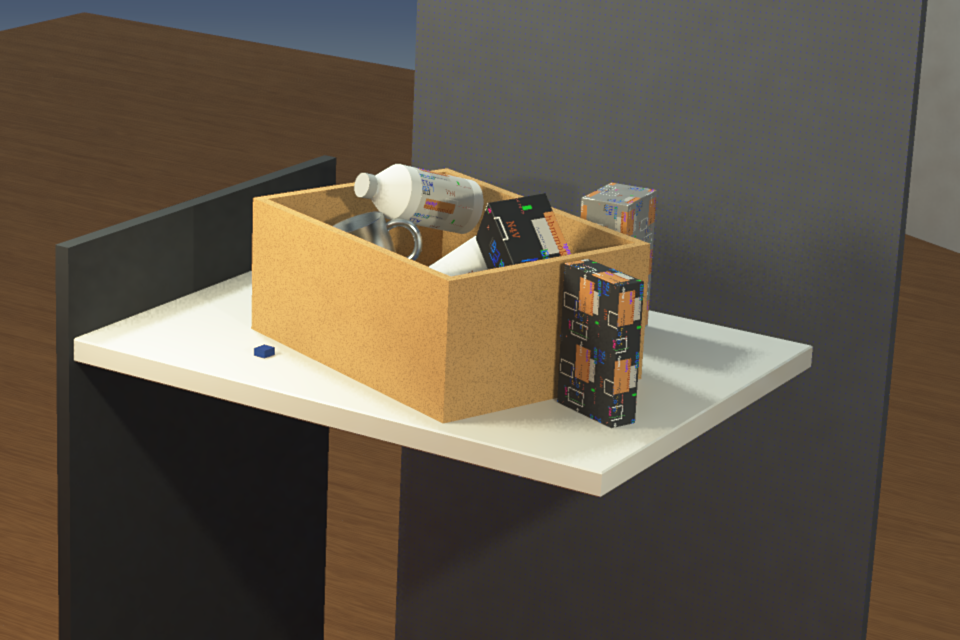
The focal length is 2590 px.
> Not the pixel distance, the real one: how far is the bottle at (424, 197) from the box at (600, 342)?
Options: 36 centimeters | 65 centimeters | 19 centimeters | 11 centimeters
36 centimeters
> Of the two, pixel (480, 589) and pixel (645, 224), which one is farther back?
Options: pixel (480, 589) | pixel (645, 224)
pixel (480, 589)
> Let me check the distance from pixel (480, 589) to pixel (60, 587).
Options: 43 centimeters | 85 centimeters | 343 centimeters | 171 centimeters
85 centimeters
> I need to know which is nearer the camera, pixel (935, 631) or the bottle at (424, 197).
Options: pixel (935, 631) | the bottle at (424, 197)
the bottle at (424, 197)
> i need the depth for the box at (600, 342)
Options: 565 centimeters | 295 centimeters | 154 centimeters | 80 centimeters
295 centimeters
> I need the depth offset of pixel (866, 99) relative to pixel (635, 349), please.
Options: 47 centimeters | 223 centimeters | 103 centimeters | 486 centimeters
47 centimeters
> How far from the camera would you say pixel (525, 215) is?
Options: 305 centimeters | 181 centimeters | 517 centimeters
305 centimeters
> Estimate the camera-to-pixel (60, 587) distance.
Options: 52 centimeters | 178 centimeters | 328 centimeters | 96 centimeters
328 centimeters
